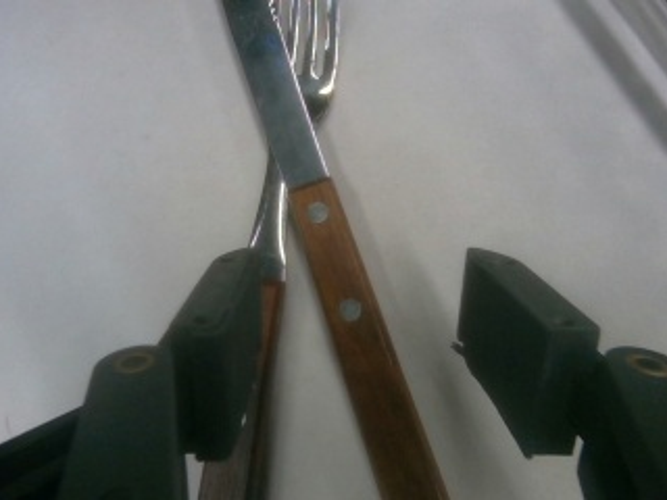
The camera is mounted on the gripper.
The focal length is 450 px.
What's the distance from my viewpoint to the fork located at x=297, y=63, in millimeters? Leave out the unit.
143

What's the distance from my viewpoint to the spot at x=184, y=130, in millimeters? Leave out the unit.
142

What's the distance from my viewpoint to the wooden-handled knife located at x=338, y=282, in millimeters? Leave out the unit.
101

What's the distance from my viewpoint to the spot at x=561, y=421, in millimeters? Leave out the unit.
69

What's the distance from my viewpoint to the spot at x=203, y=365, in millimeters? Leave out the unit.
69

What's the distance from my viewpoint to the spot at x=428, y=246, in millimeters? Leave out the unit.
130

